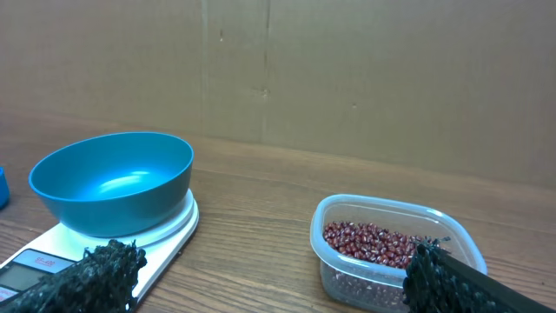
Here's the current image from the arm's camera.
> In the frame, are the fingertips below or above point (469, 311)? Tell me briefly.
In the frame, the fingertips are above point (469, 311).
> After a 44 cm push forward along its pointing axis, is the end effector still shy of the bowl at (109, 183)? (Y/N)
N.
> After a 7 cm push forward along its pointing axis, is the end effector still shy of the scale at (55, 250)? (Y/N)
Y.
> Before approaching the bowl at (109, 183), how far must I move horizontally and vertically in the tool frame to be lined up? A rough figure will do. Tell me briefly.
Move the gripper 9 in left and 5 in down.
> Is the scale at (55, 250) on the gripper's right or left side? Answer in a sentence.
For alignment with the scale at (55, 250), the direction of travel is left.
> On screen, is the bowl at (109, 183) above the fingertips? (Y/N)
Y.
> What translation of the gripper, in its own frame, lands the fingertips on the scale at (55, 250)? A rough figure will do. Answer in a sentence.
It's 9 in left, 6 in down and 6 in forward in the gripper's frame.
